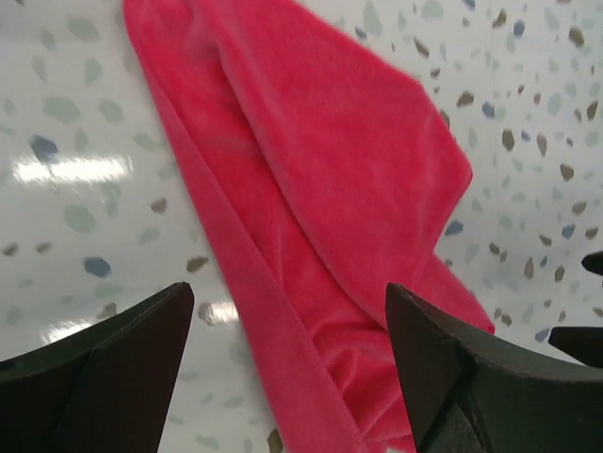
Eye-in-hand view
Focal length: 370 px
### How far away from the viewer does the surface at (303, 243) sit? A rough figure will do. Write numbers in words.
Ten inches.

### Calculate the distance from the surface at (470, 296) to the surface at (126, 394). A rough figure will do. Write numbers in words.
Eleven inches.

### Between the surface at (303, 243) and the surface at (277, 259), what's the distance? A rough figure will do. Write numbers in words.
One inch.

